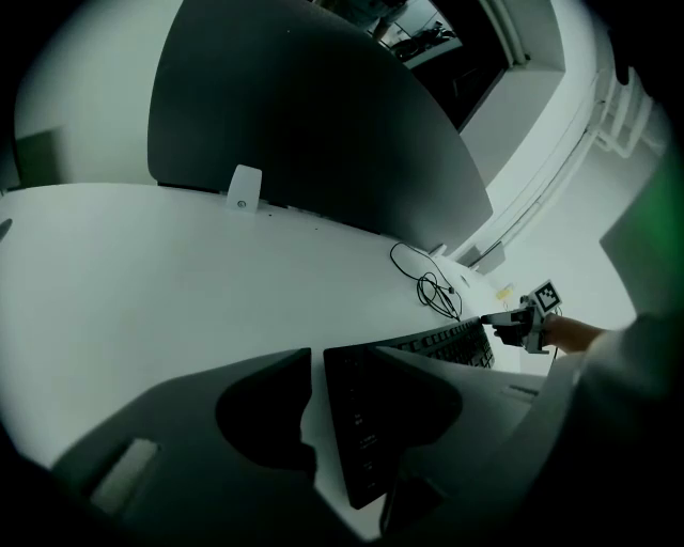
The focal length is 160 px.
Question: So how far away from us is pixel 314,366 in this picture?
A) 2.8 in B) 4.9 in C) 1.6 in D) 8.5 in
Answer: B

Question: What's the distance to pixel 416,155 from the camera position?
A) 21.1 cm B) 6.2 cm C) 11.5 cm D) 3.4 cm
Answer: A

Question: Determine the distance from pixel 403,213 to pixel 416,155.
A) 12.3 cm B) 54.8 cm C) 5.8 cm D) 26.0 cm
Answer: A

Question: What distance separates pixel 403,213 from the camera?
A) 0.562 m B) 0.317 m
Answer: B

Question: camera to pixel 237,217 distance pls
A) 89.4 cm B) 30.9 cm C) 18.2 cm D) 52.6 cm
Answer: C

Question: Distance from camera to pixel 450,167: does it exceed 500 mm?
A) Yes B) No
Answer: B

